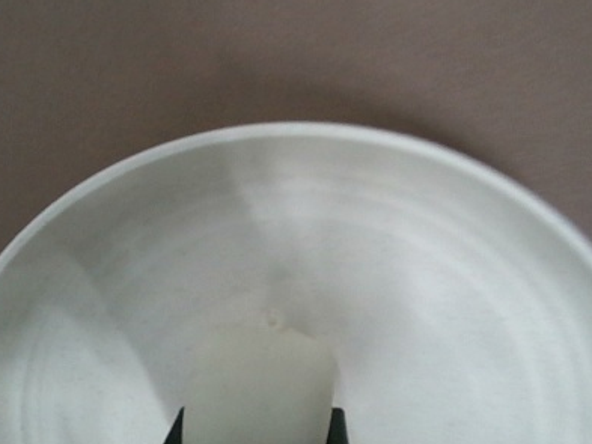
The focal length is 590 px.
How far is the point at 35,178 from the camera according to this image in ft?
0.543

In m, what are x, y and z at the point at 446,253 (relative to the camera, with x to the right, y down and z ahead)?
(0.041, 0.009, 0.160)

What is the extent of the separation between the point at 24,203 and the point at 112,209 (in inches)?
1.28

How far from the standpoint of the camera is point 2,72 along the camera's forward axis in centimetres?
15.9

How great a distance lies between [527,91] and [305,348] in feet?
0.291

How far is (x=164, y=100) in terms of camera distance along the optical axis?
0.159m

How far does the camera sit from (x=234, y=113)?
0.521 feet

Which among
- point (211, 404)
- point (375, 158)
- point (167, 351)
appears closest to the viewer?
point (211, 404)

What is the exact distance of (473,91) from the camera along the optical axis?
15.5cm

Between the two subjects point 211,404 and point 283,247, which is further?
point 283,247

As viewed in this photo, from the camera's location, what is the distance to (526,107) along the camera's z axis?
155 millimetres

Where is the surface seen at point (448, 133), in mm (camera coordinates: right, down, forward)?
(41, -24, 157)

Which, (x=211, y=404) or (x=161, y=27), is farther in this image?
(x=161, y=27)

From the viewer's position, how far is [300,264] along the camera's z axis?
0.165 m

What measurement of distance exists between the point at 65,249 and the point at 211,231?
0.039m

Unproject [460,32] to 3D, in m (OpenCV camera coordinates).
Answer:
(0.042, -0.049, 0.152)

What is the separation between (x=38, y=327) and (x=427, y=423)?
0.386ft

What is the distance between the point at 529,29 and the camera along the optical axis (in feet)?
0.494

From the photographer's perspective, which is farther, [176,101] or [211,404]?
[176,101]

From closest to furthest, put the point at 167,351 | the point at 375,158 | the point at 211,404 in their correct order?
the point at 211,404 → the point at 375,158 → the point at 167,351

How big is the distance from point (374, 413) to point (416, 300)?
0.038 m

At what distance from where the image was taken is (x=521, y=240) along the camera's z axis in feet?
0.501

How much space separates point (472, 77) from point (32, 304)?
13.4cm
